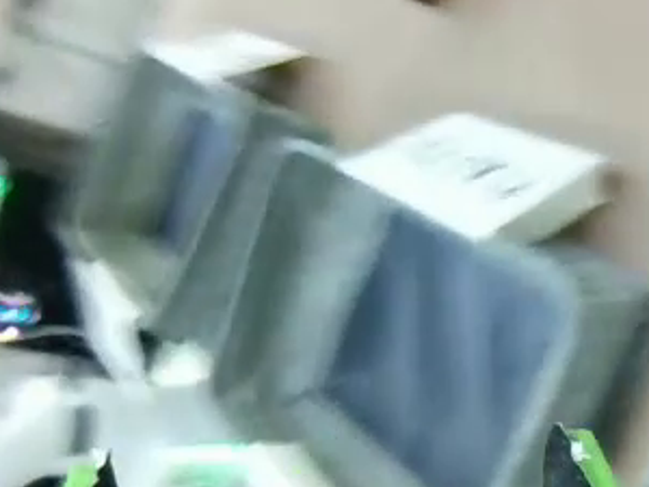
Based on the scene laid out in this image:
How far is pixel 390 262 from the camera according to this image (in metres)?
0.54

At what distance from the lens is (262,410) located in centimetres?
56.5

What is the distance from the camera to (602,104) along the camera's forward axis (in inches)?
17.48

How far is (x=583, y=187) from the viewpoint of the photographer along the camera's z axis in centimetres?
39.3

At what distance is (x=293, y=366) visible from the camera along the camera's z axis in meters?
0.58

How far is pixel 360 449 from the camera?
53.5 cm

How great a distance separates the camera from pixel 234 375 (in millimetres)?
569

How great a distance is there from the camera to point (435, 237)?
1.695 feet
